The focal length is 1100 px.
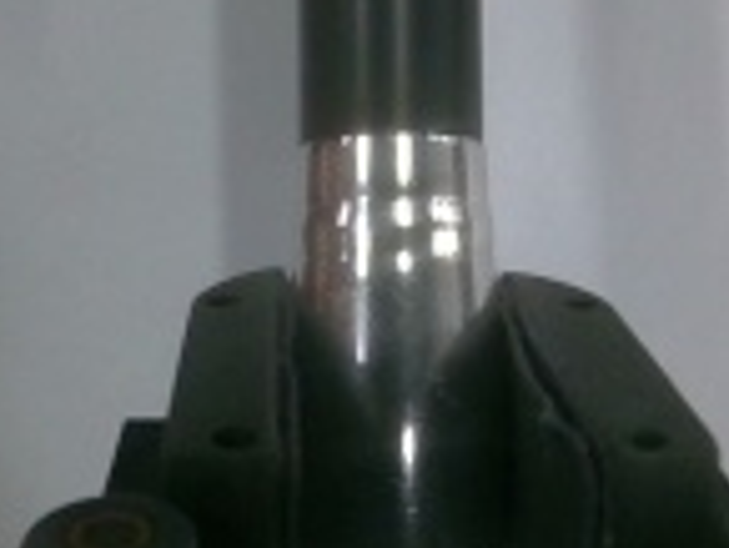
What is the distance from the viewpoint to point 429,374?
83 mm

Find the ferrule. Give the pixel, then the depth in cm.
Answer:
(389,233), 7.9 cm

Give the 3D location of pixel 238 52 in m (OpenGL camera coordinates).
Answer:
(-0.019, 0.033, -0.164)

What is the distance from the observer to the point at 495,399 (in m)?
0.087

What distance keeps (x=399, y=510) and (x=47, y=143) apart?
0.101 m

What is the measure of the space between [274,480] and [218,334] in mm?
20

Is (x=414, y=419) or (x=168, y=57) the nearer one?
(x=414, y=419)

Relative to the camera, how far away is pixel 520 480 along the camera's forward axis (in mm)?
85

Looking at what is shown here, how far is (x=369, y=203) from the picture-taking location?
79 mm

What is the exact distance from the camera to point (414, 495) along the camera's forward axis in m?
0.085

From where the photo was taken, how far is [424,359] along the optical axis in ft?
0.271

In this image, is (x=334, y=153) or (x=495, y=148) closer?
(x=334, y=153)

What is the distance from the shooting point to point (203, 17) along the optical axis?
0.538 feet

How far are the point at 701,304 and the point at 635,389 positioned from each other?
83mm

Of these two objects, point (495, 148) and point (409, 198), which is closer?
point (409, 198)

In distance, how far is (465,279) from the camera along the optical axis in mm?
83

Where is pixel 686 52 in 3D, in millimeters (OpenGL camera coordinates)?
(46, 32, -162)
